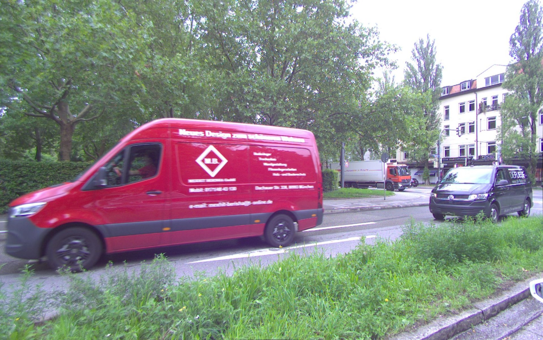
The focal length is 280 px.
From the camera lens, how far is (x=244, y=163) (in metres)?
5.63

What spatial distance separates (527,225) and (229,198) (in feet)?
21.8

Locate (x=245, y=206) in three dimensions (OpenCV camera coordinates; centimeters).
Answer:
(-57, 66, 558)

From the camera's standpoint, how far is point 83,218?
4326 millimetres

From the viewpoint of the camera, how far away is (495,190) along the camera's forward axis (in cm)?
945

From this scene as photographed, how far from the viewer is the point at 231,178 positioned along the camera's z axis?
17.9 feet

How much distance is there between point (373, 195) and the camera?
756 inches

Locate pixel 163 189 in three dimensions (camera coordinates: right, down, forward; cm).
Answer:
(-194, 29, 489)

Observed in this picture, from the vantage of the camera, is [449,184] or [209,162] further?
[449,184]

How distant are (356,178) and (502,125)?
33.9m

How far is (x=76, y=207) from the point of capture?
4478 mm

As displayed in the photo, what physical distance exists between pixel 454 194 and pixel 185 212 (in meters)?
9.20

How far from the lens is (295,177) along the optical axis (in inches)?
242

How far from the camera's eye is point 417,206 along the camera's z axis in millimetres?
14008

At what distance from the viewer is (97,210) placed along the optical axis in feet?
14.6

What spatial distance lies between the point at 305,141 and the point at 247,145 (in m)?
1.47

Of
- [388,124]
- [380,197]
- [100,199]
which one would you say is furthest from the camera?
[380,197]

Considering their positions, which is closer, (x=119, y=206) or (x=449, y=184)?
(x=119, y=206)

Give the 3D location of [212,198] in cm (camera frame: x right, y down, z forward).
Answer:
(-116, 48, 528)

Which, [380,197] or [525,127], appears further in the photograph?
[525,127]

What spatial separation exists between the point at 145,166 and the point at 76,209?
120 cm

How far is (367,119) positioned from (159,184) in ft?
53.2

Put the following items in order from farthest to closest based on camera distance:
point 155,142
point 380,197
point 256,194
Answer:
point 380,197 → point 256,194 → point 155,142
